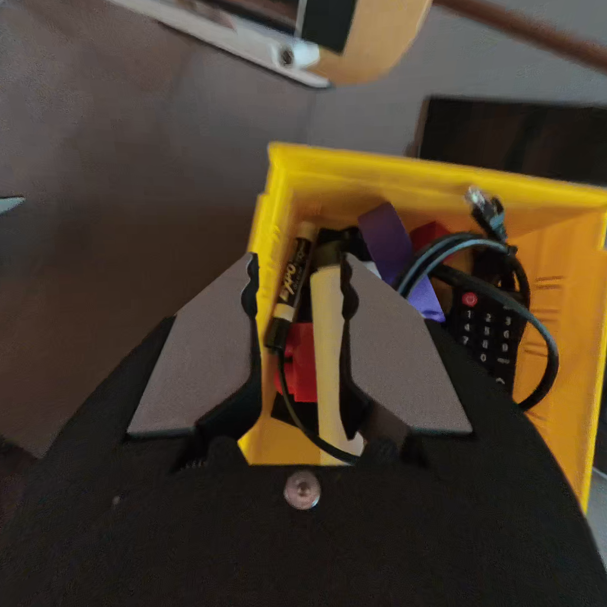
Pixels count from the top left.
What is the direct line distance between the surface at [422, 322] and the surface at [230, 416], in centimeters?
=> 6.1 cm
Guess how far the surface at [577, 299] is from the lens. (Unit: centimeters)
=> 18.8 cm
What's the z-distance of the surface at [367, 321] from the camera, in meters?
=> 0.093 m
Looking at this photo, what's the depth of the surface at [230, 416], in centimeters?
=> 7.0 cm
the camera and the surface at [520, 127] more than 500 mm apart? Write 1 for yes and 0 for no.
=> 0
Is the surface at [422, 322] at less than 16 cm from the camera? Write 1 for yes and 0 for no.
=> 1
